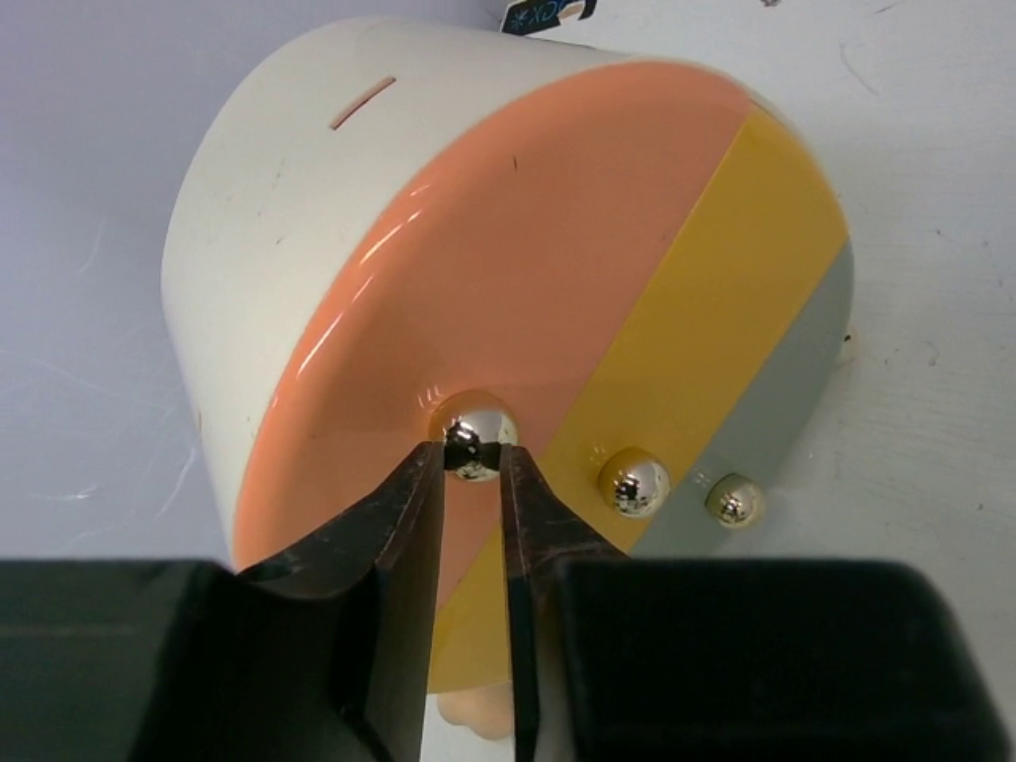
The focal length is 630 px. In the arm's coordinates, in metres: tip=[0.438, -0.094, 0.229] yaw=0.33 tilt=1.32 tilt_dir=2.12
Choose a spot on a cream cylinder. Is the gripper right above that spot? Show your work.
Cream cylinder: at (272, 207)
Where the gripper would land: (486, 460)
Gap right in the image: about -0.042 m
Gap up in the image: about 0.071 m
Image right, in the arm's axes = (cos(yaw), sin(yaw)) = (cos(0.33), sin(0.33)) = (0.946, 0.324)
Image up, in the arm's axes = (-sin(yaw), cos(yaw)) = (-0.324, 0.946)
Move = gap right * image right + gap up * image up = -0.042 * (0.946, 0.324) + 0.071 * (-0.324, 0.946) = (-0.063, 0.054) m
Goal = tip + move = (0.438, -0.094) + (-0.063, 0.054) = (0.375, -0.040) m
Length of the move = sqrt((-0.063)^2 + 0.054^2) = 0.083 m
Lined up (within 0.02 m)? 0.083 >= 0.02, so no
